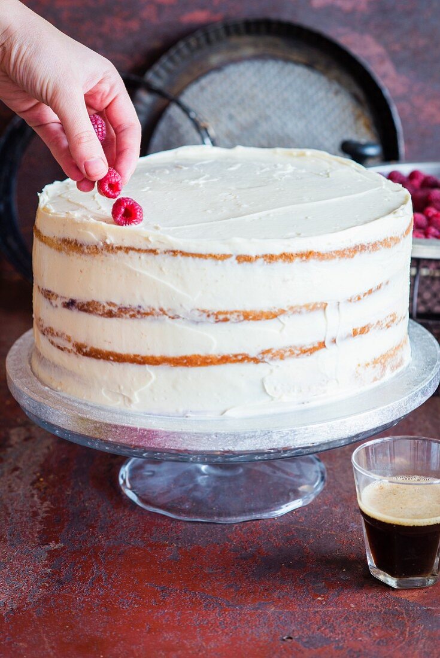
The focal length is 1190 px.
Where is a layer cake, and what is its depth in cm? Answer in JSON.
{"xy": [224, 283], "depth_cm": 67.2}
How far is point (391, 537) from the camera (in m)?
0.67
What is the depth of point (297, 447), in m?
0.68
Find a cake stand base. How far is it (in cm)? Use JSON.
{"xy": [222, 488], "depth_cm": 80.5}
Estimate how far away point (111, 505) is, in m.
0.79
